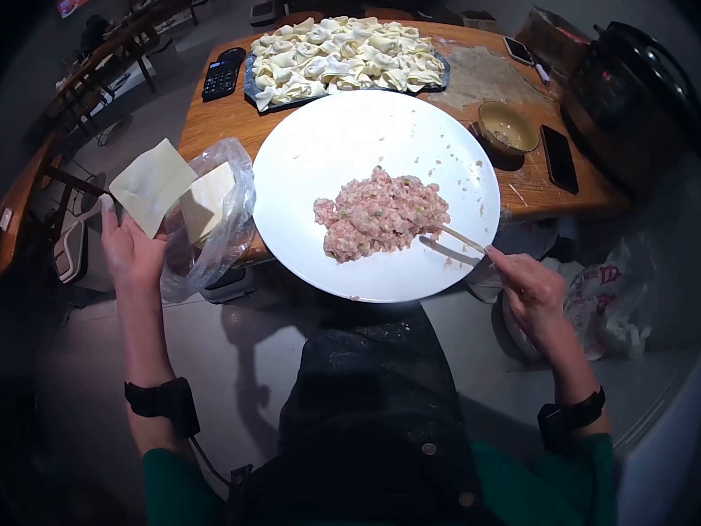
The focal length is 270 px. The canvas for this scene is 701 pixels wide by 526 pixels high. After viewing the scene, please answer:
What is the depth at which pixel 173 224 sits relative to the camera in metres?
0.340

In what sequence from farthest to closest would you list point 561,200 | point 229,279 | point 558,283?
1. point 229,279
2. point 561,200
3. point 558,283

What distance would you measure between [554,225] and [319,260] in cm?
80.4

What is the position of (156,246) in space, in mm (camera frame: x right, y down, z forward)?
(-210, -19, 238)

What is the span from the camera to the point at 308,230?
34.0 cm

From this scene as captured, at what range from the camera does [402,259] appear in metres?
0.331

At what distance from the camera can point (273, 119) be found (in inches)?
16.52

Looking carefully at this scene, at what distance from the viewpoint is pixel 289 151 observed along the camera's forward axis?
1.223 feet

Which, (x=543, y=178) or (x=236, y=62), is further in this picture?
(x=236, y=62)

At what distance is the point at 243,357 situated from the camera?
99.4cm

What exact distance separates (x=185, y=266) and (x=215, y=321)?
2.596 ft

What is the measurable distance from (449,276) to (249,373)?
3.117ft

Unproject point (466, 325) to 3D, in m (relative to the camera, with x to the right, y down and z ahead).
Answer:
(0.482, 0.258, 1.032)

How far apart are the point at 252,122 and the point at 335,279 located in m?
0.330

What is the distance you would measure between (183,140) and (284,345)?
80.0 cm

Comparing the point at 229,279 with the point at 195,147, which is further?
the point at 229,279

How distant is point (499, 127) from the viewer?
0.395 metres

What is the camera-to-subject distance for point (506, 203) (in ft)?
1.231

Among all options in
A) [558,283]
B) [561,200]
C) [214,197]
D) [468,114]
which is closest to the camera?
[558,283]

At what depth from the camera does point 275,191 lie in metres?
0.348

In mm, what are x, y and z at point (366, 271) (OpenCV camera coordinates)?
(19, 11, 323)

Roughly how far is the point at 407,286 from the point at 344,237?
92 millimetres
